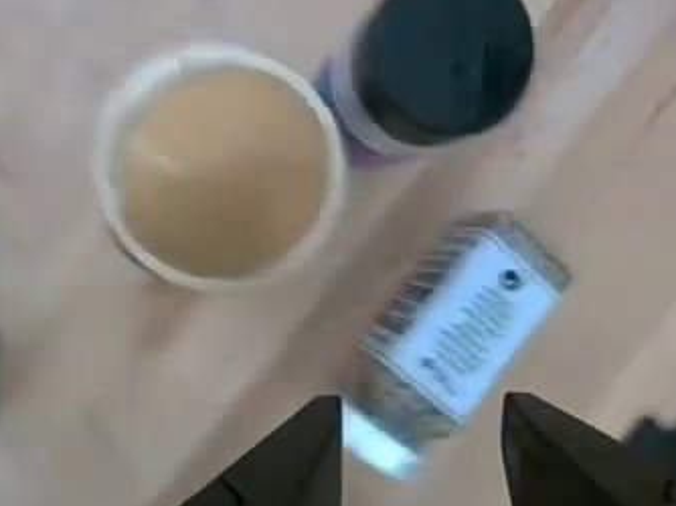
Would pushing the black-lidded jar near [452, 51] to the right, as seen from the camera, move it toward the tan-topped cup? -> no
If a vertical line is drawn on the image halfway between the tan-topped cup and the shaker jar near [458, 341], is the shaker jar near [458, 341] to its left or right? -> right
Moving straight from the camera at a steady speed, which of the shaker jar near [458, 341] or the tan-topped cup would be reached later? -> the shaker jar
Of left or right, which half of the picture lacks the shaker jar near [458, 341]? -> left
